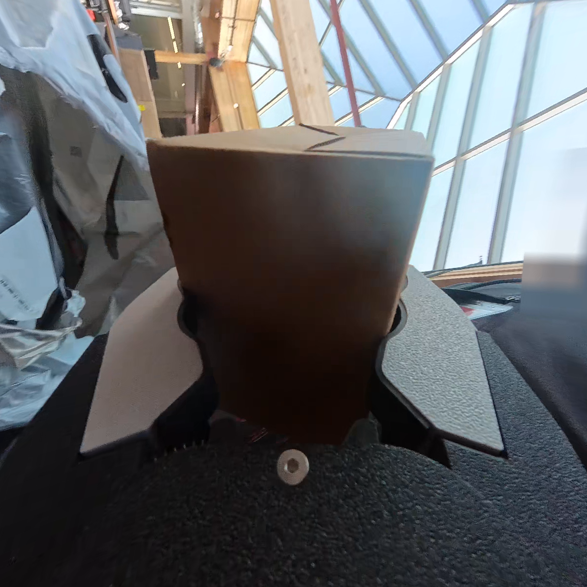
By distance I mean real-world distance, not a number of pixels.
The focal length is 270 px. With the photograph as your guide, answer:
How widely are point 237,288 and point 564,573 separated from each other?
0.089m

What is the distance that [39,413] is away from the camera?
64mm

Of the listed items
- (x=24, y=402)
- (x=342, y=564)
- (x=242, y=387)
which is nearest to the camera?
(x=342, y=564)

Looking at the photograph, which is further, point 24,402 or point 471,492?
point 24,402

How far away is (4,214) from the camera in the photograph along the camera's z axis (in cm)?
27.3

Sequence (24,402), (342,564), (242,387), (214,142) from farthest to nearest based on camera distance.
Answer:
(24,402), (242,387), (214,142), (342,564)

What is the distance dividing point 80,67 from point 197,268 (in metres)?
0.332

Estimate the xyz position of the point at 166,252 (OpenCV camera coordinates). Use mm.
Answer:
(-238, -79, 503)

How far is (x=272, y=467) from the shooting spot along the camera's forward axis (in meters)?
0.051

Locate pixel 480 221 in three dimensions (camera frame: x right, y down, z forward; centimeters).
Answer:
(246.6, -96.7, 350.6)

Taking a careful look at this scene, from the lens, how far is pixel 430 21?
4744 mm

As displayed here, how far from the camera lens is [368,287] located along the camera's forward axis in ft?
0.261

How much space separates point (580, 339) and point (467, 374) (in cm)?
16.1

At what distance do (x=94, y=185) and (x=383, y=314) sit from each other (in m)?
0.690

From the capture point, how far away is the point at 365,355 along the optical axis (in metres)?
0.094

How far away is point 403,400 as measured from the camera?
2.61 inches

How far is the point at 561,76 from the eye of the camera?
3.021 metres

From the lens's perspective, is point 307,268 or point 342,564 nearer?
point 342,564

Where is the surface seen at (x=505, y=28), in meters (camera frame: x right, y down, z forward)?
(3.258, -4.082, 3.967)

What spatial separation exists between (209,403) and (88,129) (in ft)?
2.215

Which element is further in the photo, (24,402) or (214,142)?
(24,402)

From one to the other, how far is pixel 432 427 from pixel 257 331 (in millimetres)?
61

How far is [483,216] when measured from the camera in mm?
3493
